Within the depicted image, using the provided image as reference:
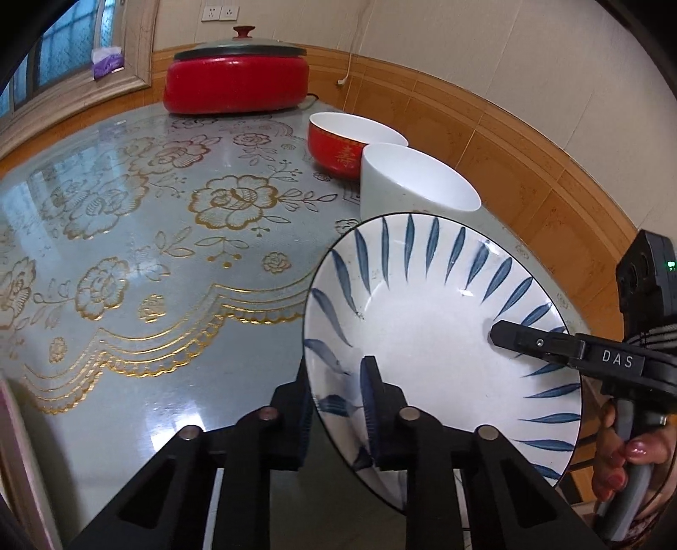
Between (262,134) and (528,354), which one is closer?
(528,354)

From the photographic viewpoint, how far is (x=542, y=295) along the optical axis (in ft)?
0.490

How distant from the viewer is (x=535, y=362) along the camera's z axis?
14.2 cm

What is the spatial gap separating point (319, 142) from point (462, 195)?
0.147m

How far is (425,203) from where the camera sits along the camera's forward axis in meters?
0.161

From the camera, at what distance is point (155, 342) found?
12.0 cm

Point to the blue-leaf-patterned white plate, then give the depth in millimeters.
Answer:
(432, 330), 162 millimeters

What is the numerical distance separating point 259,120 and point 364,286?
15.05 inches

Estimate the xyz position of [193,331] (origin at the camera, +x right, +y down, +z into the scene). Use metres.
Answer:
(-0.081, 0.021, 0.131)

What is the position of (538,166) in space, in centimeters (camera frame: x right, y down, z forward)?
(69.5, -44.2, 60.3)

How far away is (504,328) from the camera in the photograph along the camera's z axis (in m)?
0.152

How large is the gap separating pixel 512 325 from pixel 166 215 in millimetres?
283

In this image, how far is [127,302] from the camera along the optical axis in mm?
127

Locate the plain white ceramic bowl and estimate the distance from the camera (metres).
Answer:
(416, 184), 0.226 metres

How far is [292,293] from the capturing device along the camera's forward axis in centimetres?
16.3

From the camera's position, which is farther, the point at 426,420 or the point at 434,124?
the point at 434,124

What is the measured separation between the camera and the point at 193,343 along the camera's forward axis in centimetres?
12.7

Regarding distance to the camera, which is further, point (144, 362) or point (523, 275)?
point (523, 275)

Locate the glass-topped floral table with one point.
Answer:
[169,253]

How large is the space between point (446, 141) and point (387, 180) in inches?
39.23
